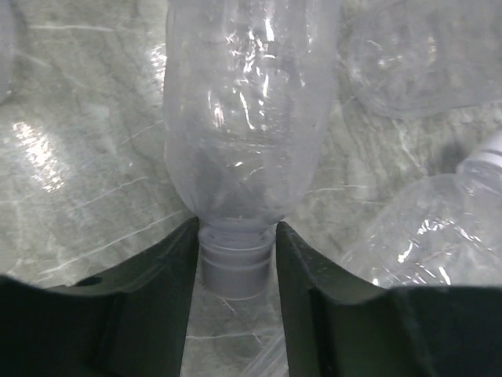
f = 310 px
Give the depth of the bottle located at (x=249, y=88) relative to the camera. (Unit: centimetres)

About 10.3 cm from the camera.

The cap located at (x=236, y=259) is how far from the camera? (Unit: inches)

Estimated at 4.7 in.

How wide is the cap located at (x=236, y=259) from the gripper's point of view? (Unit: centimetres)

It measures about 2.9 cm.

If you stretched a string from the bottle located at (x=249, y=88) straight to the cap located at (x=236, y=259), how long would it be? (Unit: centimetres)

About 6.4 cm.

